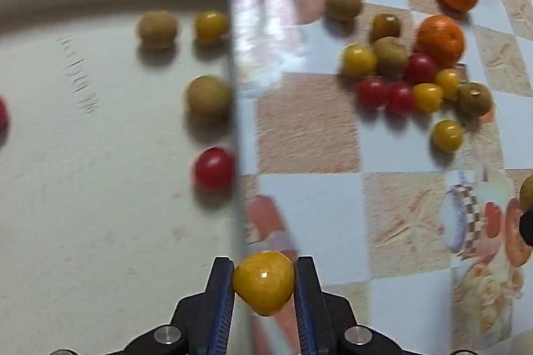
With a dark bar growing down from the image's top, would the red tomato at (214, 167) stay uncovered longer than the yellow tomato at (262, 278)?
no

Suppose we store range-from-camera for the yellow tomato at (262, 278) and the red tomato at (214, 167). Which gets the minimum of the two ranges, the red tomato at (214, 167) or the yellow tomato at (262, 278)?
the yellow tomato

